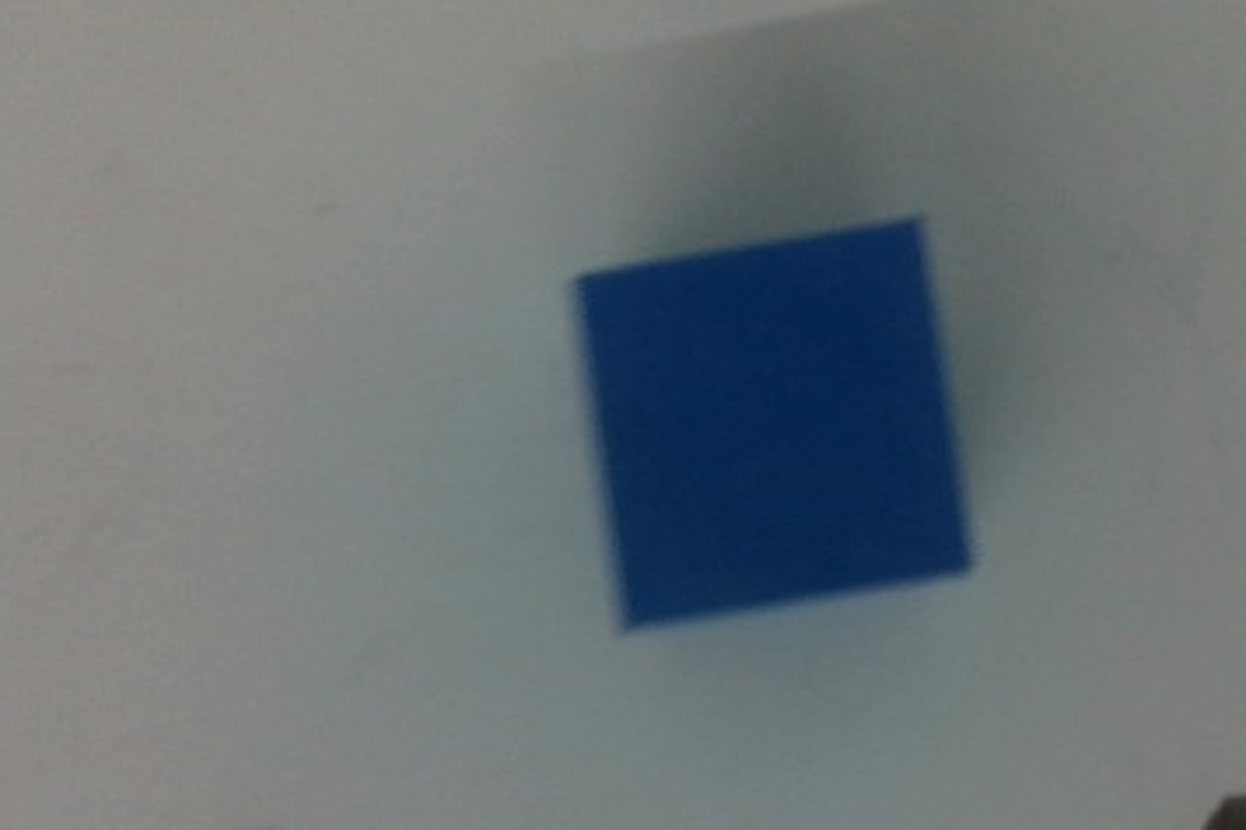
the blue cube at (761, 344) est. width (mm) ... 44
